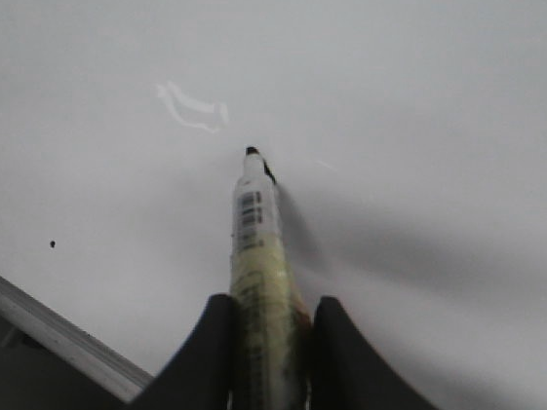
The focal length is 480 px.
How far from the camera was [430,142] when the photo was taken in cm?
14.5

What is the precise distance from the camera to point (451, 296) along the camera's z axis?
155mm

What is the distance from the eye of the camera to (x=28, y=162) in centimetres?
22.2

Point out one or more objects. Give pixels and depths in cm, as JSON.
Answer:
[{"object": "marker", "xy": [259, 263], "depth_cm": 11.0}]

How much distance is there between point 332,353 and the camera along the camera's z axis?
0.279 feet

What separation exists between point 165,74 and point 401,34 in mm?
86

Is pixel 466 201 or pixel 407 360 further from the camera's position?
pixel 407 360

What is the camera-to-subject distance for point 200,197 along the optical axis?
0.186 meters

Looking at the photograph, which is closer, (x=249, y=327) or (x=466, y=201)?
(x=249, y=327)

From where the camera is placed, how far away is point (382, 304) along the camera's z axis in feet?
0.544

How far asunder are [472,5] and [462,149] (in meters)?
0.040

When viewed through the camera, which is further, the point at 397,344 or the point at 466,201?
the point at 397,344

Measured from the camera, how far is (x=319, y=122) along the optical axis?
0.158 metres

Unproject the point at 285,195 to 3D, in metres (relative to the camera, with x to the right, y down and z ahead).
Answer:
(0.004, -0.003, 0.170)

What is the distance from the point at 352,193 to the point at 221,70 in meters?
0.063

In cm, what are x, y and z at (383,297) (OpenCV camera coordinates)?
(3.8, 3.2, 16.5)

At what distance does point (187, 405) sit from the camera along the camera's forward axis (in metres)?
0.071

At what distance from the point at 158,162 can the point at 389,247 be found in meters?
0.095
